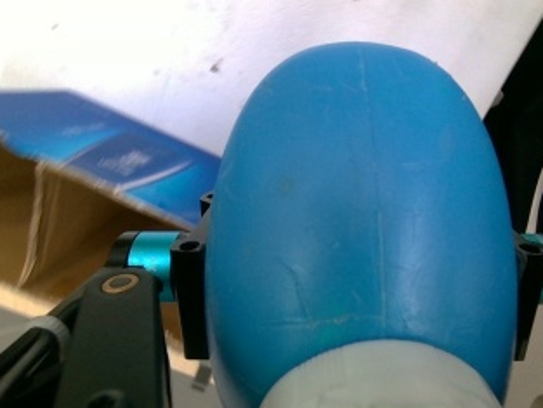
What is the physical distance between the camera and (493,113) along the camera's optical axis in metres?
0.441

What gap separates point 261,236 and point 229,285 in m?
0.010

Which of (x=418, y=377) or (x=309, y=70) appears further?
(x=309, y=70)

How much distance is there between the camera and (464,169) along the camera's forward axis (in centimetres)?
6.9

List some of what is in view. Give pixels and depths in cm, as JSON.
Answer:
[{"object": "smooth blue plastic bottle", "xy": [358, 212], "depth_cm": 6.6}]

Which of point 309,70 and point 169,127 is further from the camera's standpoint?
point 169,127

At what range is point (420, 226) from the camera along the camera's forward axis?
64mm

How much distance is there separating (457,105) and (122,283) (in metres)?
0.078

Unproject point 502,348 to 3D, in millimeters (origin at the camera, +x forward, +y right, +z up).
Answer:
(63, 41, -26)

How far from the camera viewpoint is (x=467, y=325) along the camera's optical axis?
60mm

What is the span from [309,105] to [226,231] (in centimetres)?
3.0

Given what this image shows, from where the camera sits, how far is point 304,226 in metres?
0.067

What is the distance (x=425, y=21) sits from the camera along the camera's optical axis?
33.6 centimetres

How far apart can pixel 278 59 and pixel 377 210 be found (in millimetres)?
330

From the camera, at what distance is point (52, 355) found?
68mm

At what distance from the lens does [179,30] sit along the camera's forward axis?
36.7 centimetres

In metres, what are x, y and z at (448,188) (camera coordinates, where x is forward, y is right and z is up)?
(0.067, 0.033, 0.003)

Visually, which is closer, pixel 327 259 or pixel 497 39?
pixel 327 259
